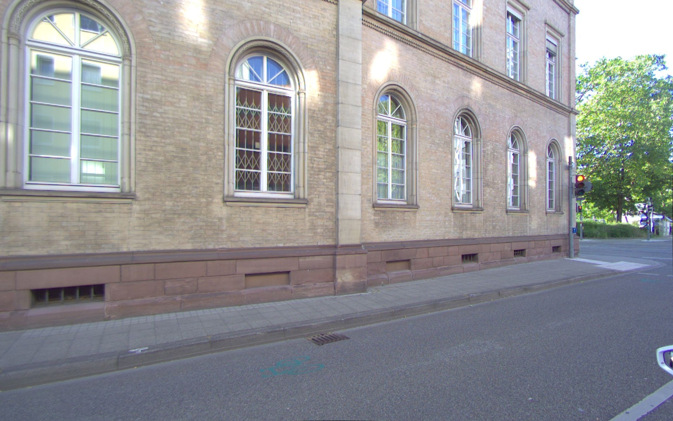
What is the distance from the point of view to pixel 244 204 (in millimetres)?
6087

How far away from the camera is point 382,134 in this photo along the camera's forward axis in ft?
27.6

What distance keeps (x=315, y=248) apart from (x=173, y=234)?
8.30 ft

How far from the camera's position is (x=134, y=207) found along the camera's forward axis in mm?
5301

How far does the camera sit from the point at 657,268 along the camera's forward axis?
11214 mm

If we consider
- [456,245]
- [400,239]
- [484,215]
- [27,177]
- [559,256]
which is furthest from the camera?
[559,256]

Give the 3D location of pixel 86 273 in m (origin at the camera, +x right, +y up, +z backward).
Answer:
(-3.61, -0.82, -4.92)

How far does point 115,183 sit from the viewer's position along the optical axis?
5388 millimetres

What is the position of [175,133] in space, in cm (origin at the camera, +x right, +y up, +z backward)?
(-265, 125, -560)

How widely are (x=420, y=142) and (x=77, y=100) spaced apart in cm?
710

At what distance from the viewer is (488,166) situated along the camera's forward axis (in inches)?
429

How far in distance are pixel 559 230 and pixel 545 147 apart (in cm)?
331

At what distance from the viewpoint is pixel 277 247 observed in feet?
20.9

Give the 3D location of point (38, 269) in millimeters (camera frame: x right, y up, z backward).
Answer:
(-4108, -742, -4714)

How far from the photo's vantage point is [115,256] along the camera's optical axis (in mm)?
5153

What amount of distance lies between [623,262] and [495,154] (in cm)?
645

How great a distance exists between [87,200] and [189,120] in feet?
6.21

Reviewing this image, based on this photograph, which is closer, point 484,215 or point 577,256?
point 484,215

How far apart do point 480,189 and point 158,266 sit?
8997mm

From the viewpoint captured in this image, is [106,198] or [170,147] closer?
[106,198]

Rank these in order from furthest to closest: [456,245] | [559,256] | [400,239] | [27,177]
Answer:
[559,256], [456,245], [400,239], [27,177]

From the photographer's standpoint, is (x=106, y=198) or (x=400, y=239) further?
(x=400, y=239)

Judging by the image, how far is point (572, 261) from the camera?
39.5 ft
